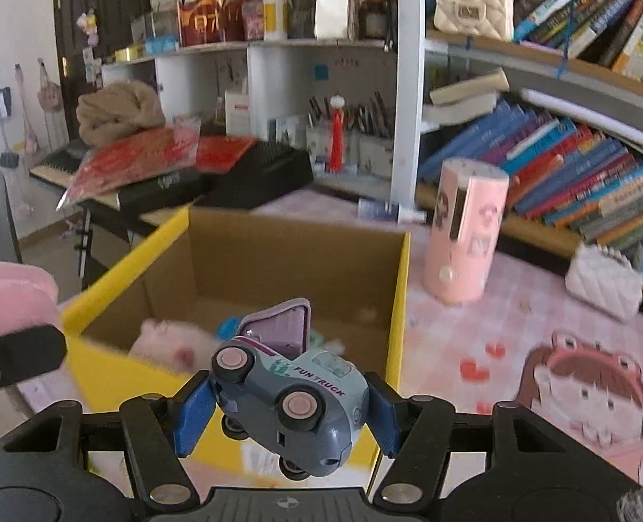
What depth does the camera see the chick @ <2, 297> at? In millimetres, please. 114 mm
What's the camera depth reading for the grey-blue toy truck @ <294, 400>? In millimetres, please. 107 mm
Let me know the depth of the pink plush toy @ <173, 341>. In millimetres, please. 260 mm
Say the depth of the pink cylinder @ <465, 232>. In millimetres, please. 426 mm
